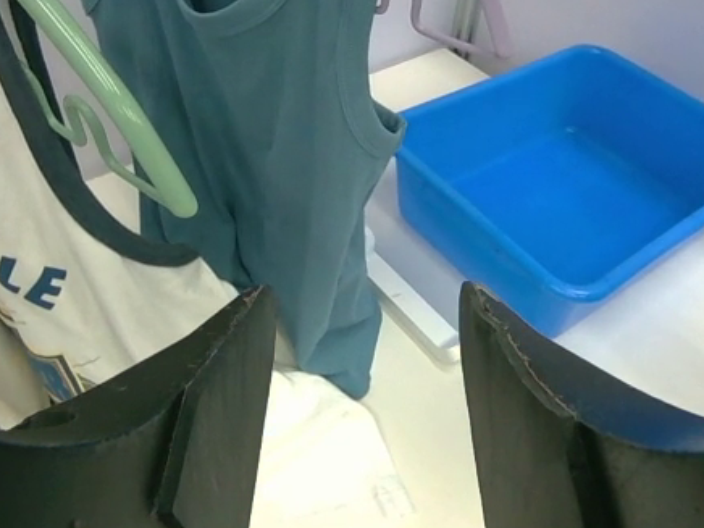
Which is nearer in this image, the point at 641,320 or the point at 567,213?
the point at 641,320

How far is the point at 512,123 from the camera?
2.748ft

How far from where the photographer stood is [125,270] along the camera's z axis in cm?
36.9

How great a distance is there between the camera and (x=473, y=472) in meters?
0.577

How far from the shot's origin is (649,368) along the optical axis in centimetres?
65.6

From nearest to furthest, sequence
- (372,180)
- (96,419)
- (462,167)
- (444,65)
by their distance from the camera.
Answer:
(96,419)
(372,180)
(462,167)
(444,65)

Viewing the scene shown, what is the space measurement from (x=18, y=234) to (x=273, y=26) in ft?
0.605

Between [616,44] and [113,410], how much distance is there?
927mm

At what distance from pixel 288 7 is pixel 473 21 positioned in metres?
0.781

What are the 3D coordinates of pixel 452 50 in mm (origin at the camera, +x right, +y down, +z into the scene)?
(176, -372, 1073)

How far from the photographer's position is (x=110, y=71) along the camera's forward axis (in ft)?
0.746

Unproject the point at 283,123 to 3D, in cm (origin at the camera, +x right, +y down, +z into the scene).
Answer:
(-4.4, -9.1, 40.3)

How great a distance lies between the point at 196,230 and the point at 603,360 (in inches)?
17.05

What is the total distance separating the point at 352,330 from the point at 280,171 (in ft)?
0.729

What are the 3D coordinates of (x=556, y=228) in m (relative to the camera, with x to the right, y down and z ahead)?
(0.254, -0.045, 0.780)

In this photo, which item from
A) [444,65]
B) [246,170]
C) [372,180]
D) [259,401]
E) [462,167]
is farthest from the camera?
[444,65]

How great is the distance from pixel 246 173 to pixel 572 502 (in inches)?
16.56

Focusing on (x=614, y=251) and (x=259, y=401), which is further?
(x=614, y=251)

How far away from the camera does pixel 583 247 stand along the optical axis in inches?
29.95

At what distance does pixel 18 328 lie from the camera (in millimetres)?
391

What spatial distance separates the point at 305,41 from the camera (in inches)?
13.91

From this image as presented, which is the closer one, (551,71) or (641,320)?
(641,320)

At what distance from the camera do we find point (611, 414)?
7.5 cm
